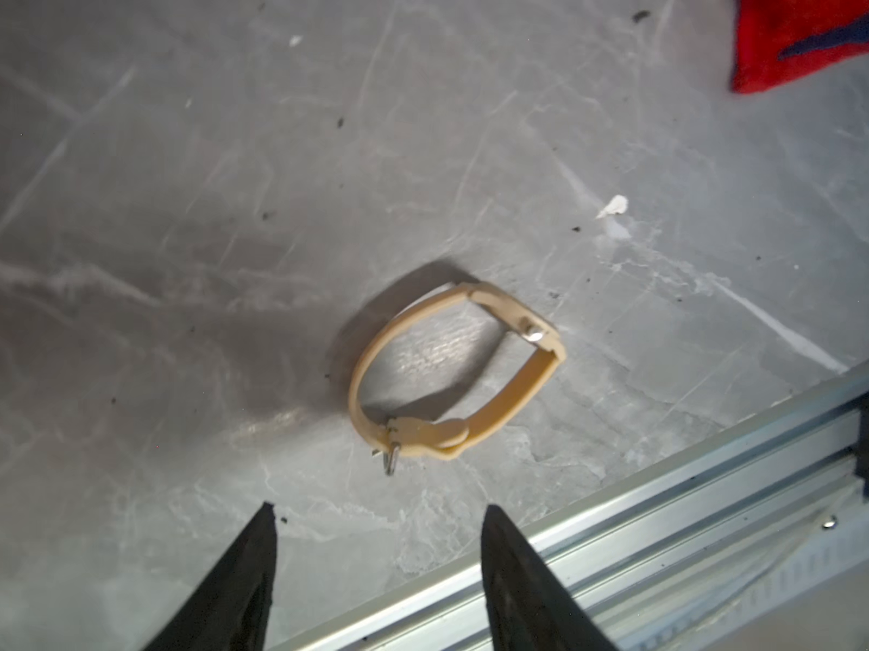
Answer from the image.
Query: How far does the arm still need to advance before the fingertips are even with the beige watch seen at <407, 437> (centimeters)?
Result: 3.7
